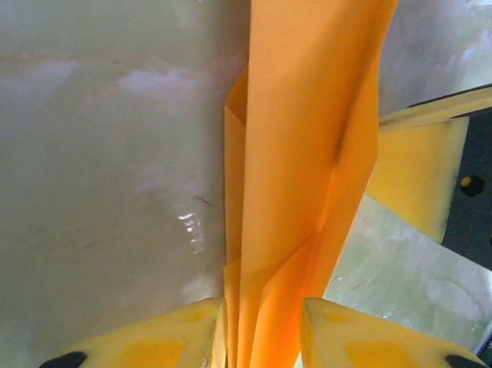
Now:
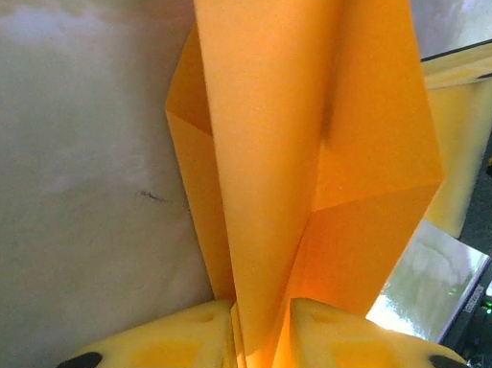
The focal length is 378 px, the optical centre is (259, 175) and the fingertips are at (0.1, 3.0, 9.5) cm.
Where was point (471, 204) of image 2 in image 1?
[450, 215]
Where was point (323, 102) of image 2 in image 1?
[338, 132]
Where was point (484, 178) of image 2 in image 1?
[459, 195]
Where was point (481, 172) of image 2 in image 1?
[456, 190]
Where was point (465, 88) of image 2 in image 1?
[438, 126]
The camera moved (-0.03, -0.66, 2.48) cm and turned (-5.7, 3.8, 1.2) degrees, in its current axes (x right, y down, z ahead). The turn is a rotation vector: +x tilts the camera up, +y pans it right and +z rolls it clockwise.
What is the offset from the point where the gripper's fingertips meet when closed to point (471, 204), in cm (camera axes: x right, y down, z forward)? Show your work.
Same point in image 1: (450, 215)
Lens distortion: small
With the camera's turn undone = (450, 215) rotated by (5.7, -3.8, -1.2) degrees = (419, 173)
Parallax in x = 419 − 471 = -52 px
Pixels from centre = 419 − 259 = 160 px
Depth = (focal length × move right − pixels from centre × move ahead) ÷ parallax = (378 × (-0.03) − 160 × 2.48) ÷ (-52) = (-11.34 − 396.8) ÷ (-52) = -408.14 ÷ (-52) = 7.8 cm
Right of the camera = (x − centre x) × depth ÷ focal length = (471 − 259) × 7.8 ÷ 378 = 4.4 cm
Down from the camera = (y − centre y) × depth ÷ focal length = (204 − 175) × 7.8 ÷ 378 = 0.6 cm
Offset = (right, down, depth) − fingertips = (4.4, 0.6, 7.8) − (0.1, 3.0, 9.5) = (4.3, -2.4, -1.7) cm
Between the fingers? no
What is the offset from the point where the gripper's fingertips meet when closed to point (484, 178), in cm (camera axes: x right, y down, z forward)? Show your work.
Same point in image 1: (459, 195)
Lens distortion: small
With the camera's turn undone = (459, 195) rotated by (5.7, -3.8, -1.2) degrees = (428, 154)
Parallax in x = 428 − 484 = -56 px
Pixels from centre = 428 − 259 = 169 px
Depth = (focal length × move right − pixels from centre × move ahead) ÷ parallax = (378 × (-0.03) − 169 × 2.48) ÷ (-56) = (-11.34 − 419.12) ÷ (-56) = -430.46 ÷ (-56) = 7.7 cm
Right of the camera = (x − centre x) × depth ÷ focal length = (484 − 259) × 7.7 ÷ 378 = 4.6 cm
Down from the camera = (y − centre y) × depth ÷ focal length = (178 − 175) × 7.7 ÷ 378 = 0.1 cm
Offset = (right, down, depth) − fingertips = (4.6, 0.1, 7.7) − (0.1, 3.0, 9.5) = (4.5, -2.9, -1.8) cm
Between the fingers? no
